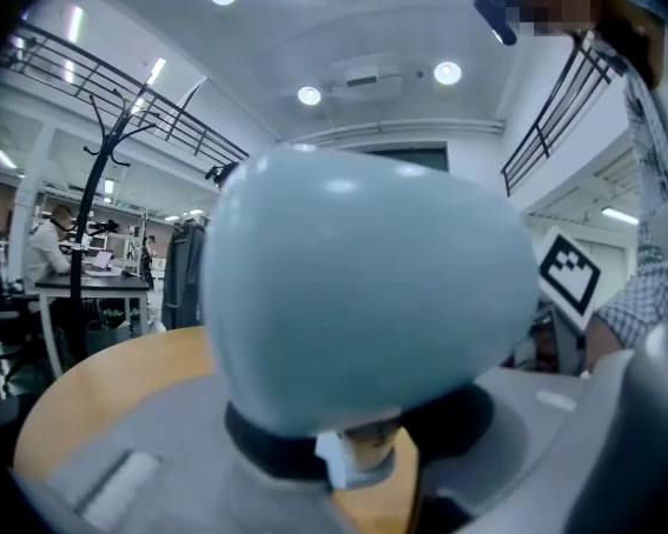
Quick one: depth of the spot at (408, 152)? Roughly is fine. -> 3.7m.
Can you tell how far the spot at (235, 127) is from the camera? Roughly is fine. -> 3.2m.
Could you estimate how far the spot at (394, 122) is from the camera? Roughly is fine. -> 3.2m.
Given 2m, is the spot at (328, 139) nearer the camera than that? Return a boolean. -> False
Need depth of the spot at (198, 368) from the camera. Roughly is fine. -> 0.4m.
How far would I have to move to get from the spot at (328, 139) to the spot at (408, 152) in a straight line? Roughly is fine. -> 2.1m.
